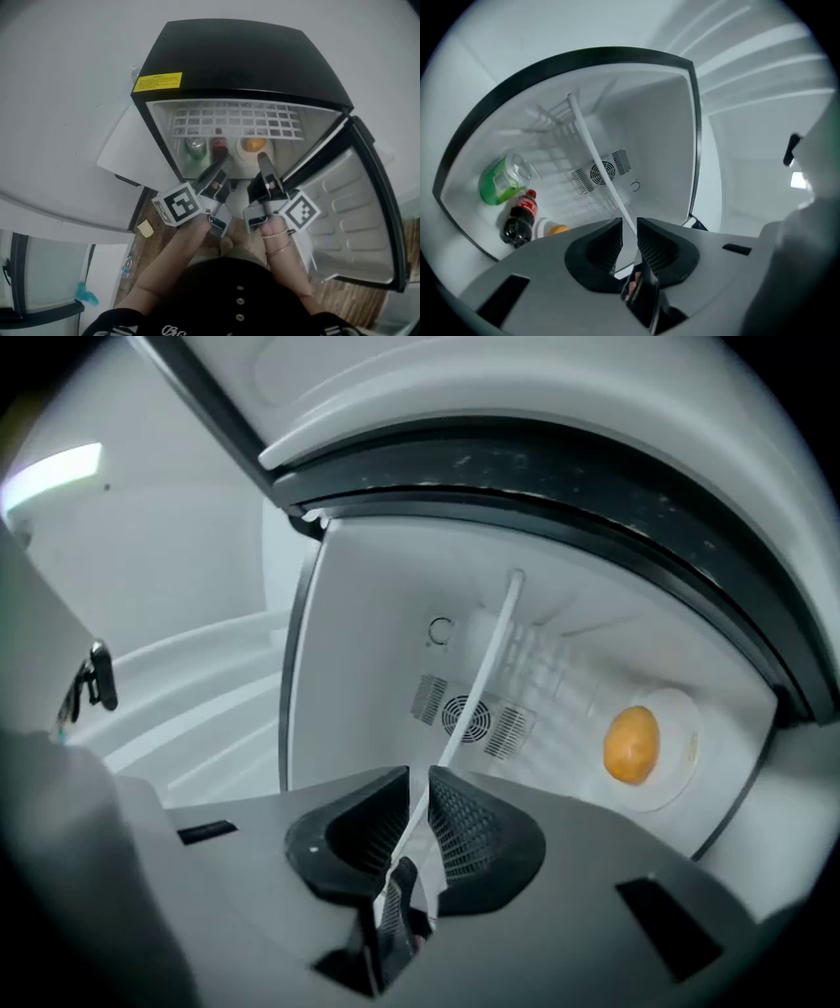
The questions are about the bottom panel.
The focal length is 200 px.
What is the true 3D distance from the spot at column 515, row 764 to the spot at column 387, row 559 (centimeters)? Digits only.
34.5

Going by depth from the camera, is the spot at column 324, row 603 the nearer one relative to the spot at column 508, row 607?
No.

Which is the far one, the spot at column 515, row 764 or the spot at column 334, row 630?
spot at column 515, row 764

What is the distance between the camera and the spot at column 554, row 555 (centimeters)? Digits only.
8.6

In this picture, how far from the camera is the spot at column 387, row 559 (centimeters)? Digits only.
17.8

Give me the range from the camera to the spot at column 583, row 565. [centimeters] Digits only.
8.0

